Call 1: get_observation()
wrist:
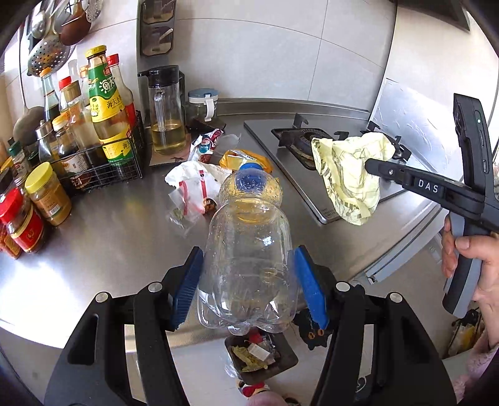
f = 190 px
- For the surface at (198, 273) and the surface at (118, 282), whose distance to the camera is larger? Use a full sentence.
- Of the two, the surface at (198, 273) and the surface at (118, 282), the farther is the surface at (118, 282).
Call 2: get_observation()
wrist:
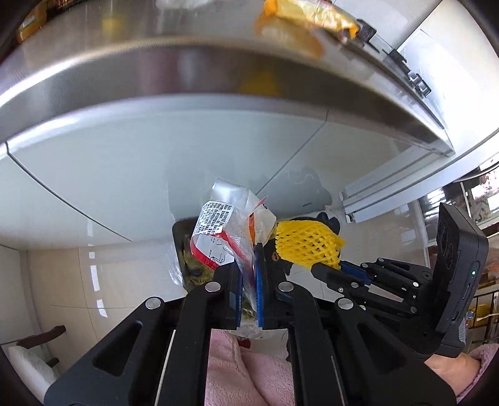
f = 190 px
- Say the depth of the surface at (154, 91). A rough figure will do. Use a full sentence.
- From the lens, the surface at (154, 91) is about 0.09 metres away.
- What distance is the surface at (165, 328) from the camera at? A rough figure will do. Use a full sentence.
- The estimated depth of the surface at (165, 328) from the camera is 0.06 metres.
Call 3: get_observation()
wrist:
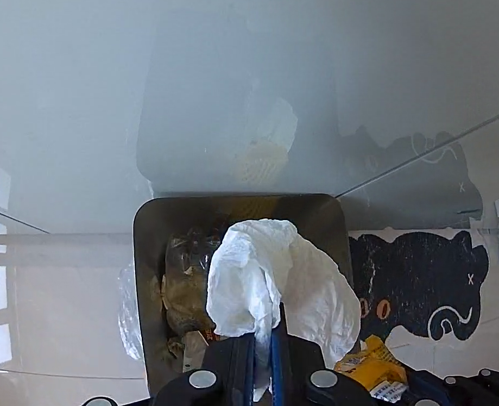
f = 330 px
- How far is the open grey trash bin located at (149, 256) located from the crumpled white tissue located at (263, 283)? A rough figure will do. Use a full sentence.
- Measured in 3D, the distance from the open grey trash bin located at (149, 256) to the crumpled white tissue located at (263, 283) is 0.20 metres.
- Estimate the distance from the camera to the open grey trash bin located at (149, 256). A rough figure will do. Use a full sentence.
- From where the picture was taken, the open grey trash bin located at (149, 256) is about 0.29 metres away.
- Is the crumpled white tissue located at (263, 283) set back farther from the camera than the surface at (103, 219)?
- No.
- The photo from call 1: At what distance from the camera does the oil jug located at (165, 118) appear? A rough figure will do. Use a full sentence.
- The distance from the camera to the oil jug located at (165, 118) is 0.33 metres.
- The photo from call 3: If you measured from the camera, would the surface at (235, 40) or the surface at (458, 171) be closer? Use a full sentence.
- When the surface at (235, 40) and the surface at (458, 171) are compared by distance to the camera, the closer is the surface at (235, 40).
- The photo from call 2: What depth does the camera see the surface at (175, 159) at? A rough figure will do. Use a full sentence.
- The z-distance from the camera to the surface at (175, 159) is 0.21 metres.
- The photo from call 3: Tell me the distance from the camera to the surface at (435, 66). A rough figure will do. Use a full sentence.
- The depth at the surface at (435, 66) is 0.11 metres.
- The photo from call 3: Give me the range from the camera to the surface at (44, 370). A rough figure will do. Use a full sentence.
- The depth of the surface at (44, 370) is 0.50 metres.
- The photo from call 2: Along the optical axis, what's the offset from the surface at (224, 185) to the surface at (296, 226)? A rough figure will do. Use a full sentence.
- The camera's distance to the surface at (296, 226) is greater than its distance to the surface at (224, 185) by 0.07 metres.
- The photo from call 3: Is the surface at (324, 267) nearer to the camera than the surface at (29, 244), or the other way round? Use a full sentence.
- The nearer to the camera, of the surface at (29, 244) and the surface at (324, 267), is the surface at (324, 267).
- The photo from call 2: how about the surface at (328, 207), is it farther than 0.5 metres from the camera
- Yes.
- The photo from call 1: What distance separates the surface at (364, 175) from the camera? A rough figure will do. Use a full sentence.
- The distance between the lens and the surface at (364, 175) is 0.20 metres.
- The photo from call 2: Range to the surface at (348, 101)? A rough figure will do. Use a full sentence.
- Along the camera's viewing axis, the surface at (348, 101) is 0.13 metres out.
